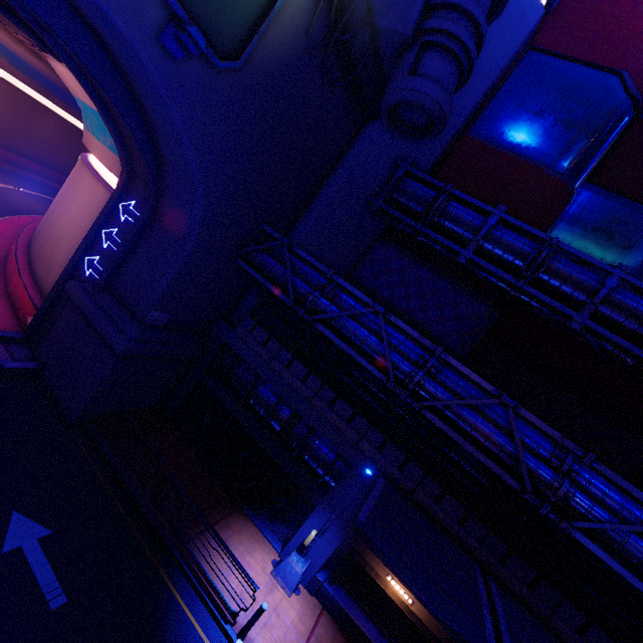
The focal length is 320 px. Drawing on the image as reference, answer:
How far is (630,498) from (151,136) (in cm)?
1958

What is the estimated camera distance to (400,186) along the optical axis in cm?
1606

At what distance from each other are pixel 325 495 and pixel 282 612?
3.90 m

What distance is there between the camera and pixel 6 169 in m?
34.4

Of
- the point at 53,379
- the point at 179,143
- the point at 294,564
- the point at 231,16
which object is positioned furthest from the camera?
the point at 53,379

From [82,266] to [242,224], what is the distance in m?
7.37

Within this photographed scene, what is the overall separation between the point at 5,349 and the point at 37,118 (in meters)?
38.4

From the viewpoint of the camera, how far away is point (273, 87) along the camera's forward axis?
10844mm

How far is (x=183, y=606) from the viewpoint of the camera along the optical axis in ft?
31.6

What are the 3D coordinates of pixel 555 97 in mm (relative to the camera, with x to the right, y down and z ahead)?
(11761, -11255, 16188)

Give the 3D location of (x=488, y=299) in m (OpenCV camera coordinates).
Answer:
(8.61, -1.11, 16.55)

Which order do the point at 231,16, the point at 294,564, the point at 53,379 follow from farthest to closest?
1. the point at 53,379
2. the point at 294,564
3. the point at 231,16

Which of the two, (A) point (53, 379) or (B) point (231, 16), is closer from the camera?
(B) point (231, 16)

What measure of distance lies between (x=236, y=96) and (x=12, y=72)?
38.7 metres

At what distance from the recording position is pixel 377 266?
56.0ft

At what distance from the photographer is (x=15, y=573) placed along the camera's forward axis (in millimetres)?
7930

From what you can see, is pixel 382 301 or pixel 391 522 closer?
pixel 391 522

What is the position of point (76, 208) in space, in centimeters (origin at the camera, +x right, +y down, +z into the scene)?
(-1264, -584, 1661)

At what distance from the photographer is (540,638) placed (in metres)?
8.96

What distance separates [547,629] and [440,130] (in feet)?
56.0

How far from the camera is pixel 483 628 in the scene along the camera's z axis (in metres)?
7.75

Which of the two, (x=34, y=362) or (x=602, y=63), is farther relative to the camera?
(x=602, y=63)

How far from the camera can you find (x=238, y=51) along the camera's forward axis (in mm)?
8695
